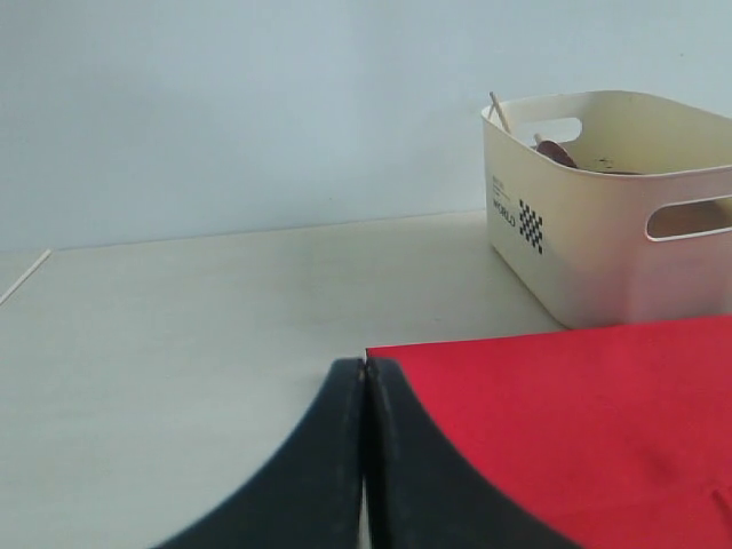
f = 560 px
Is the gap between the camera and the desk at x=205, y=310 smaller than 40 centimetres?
no
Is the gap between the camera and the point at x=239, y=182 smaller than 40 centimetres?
no
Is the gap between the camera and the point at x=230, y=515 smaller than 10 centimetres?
yes
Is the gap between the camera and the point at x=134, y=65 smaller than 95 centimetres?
yes
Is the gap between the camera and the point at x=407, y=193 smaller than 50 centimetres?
no
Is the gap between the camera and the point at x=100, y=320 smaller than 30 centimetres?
no
